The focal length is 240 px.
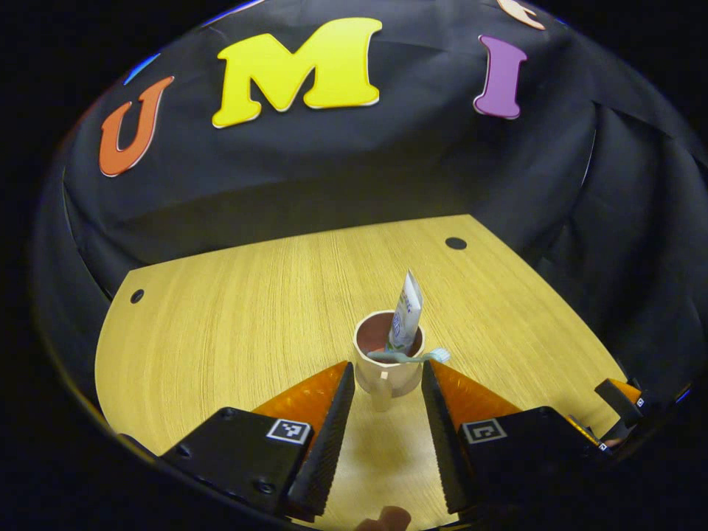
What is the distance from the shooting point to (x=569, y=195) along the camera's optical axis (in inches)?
16.31

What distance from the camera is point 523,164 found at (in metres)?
0.432

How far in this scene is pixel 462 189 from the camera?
488 millimetres

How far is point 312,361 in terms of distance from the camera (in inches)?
11.77

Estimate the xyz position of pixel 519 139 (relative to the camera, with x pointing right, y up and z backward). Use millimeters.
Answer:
(389, 368, -397)

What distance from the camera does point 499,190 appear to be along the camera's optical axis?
1.584 feet

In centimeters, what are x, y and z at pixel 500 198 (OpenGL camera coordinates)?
(35.9, 19.9, -48.7)

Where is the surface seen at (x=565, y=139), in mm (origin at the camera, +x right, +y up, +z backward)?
(573, 431, -368)

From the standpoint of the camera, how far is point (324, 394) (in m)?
0.095

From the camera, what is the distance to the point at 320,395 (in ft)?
0.310

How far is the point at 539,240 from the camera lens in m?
0.477

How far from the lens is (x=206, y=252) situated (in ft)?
1.788
